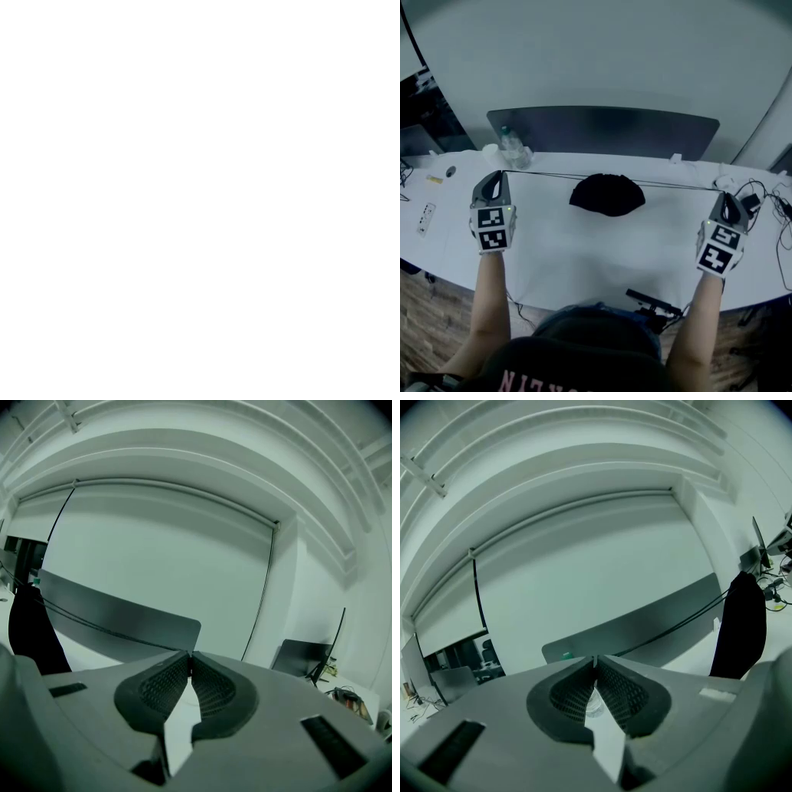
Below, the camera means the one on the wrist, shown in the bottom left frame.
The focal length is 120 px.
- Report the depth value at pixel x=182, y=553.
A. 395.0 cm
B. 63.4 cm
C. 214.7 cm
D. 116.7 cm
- B
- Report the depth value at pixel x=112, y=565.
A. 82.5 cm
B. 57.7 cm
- B
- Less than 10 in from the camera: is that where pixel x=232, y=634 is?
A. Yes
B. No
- B
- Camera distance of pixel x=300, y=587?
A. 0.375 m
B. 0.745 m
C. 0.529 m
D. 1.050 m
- C
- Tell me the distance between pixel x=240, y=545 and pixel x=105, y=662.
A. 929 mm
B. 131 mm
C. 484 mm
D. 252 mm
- A
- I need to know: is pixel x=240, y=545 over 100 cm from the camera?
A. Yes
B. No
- B
